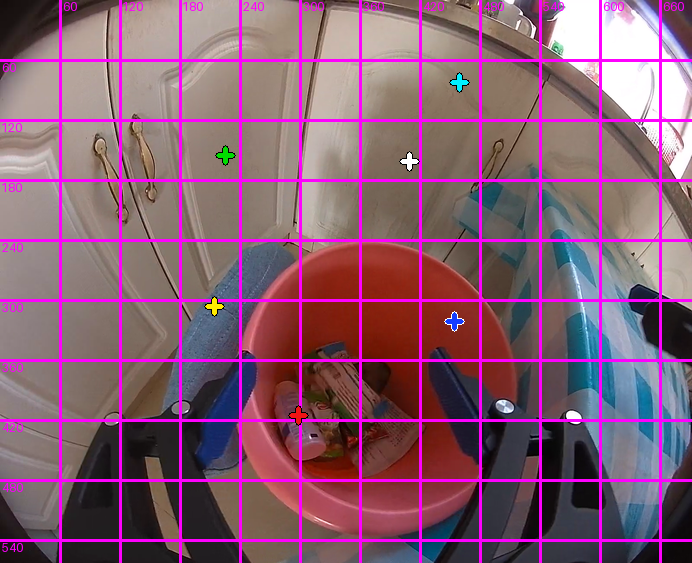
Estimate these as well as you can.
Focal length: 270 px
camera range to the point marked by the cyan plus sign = 32 centimetres
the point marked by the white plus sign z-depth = 48 centimetres
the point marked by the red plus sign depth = 25 centimetres
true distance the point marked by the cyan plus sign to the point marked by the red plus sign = 55 centimetres
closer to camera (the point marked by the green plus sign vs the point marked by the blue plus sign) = the point marked by the blue plus sign
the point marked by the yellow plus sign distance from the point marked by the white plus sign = 46 centimetres
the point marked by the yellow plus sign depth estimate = 19 centimetres
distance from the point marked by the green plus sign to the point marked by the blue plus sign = 42 centimetres
